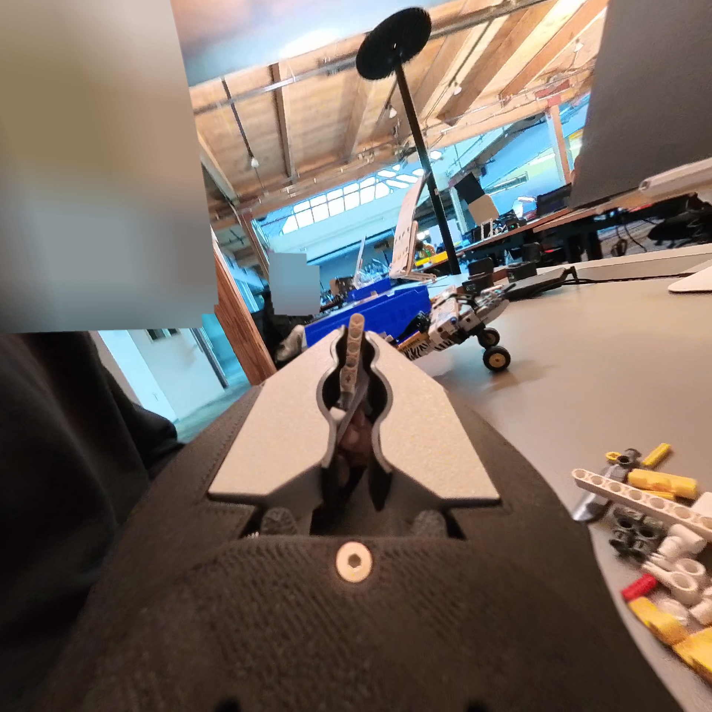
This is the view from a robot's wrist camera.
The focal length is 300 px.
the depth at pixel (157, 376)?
I'd say 422.6 cm.
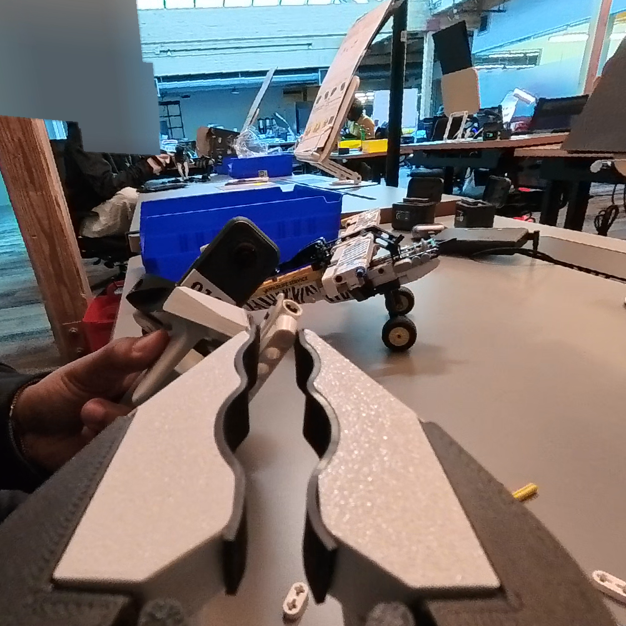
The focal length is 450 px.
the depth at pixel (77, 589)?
I'd say 5.6 cm.
